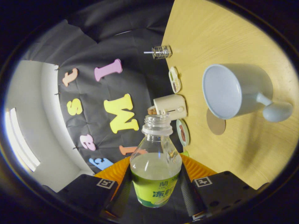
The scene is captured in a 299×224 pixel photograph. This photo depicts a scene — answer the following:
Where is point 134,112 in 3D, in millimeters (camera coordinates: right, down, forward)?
(-121, 4, 832)

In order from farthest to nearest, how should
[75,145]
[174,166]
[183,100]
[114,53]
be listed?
[75,145], [114,53], [183,100], [174,166]

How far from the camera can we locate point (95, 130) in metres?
0.901

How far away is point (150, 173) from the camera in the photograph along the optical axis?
8.5 cm

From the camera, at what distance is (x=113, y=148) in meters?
0.930

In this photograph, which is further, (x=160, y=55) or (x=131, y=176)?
(x=160, y=55)

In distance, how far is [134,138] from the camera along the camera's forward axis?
87.9 cm

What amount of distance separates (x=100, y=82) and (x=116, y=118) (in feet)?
1.370

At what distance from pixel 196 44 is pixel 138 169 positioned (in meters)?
0.418

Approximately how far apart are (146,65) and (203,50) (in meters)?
0.577

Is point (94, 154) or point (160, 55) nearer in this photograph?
point (160, 55)

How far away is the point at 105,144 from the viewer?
3.041 feet

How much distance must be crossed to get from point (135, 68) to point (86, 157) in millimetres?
1324

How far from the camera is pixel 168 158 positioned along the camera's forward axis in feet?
0.308

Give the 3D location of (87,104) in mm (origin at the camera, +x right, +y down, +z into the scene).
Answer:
(-625, -86, 858)

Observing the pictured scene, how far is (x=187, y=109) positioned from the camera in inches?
19.92

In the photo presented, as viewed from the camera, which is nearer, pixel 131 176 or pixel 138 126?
pixel 131 176

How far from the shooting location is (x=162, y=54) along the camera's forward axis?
508 mm

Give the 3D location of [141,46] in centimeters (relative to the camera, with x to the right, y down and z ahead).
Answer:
(-8.1, -65.2, 69.2)

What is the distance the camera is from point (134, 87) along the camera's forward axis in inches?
30.88

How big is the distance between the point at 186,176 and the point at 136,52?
0.931 m

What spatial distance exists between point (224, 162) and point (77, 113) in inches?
48.50

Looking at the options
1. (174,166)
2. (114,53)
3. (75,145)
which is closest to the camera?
(174,166)
